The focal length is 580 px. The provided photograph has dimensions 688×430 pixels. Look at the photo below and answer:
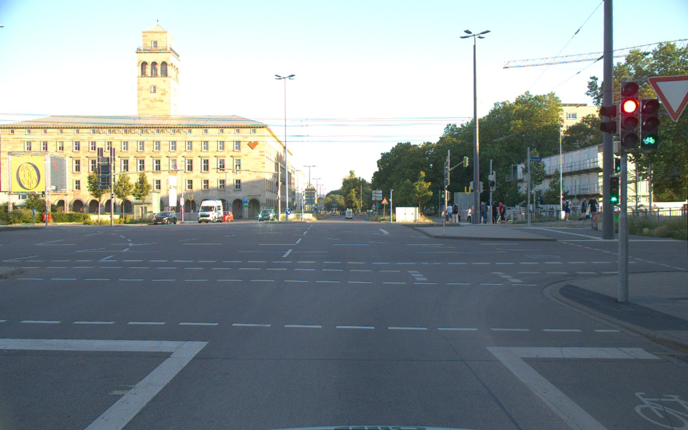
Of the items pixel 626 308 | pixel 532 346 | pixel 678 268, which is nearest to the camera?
pixel 532 346

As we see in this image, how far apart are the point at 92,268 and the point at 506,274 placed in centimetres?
1017

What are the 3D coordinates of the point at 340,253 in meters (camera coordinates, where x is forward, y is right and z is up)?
(18.69, -0.28, -1.30)

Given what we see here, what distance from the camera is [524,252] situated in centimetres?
1898

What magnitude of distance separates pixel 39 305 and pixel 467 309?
6.66 metres

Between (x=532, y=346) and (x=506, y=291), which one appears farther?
(x=506, y=291)

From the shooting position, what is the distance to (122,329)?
7328 mm

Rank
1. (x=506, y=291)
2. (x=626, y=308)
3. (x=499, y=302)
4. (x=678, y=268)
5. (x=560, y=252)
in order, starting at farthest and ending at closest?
(x=560, y=252)
(x=678, y=268)
(x=506, y=291)
(x=499, y=302)
(x=626, y=308)

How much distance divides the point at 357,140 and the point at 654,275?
27.0 metres

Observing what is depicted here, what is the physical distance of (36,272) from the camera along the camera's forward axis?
1371 cm

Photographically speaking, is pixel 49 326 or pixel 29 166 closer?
pixel 49 326

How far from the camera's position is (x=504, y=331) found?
7.57 m

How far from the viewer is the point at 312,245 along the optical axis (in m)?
22.5

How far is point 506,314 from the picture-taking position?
28.7 ft

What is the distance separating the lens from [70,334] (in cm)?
701

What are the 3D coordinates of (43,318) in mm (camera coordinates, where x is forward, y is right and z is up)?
(8006, -4239, -1406)

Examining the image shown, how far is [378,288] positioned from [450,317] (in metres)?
3.02

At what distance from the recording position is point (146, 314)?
333 inches

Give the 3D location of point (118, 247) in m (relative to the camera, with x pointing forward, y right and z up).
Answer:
(21.52, -8.62, -1.28)

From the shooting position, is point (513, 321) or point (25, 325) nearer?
point (25, 325)

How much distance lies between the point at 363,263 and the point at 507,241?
9670mm

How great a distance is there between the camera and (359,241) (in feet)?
79.5

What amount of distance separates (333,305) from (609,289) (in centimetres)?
582
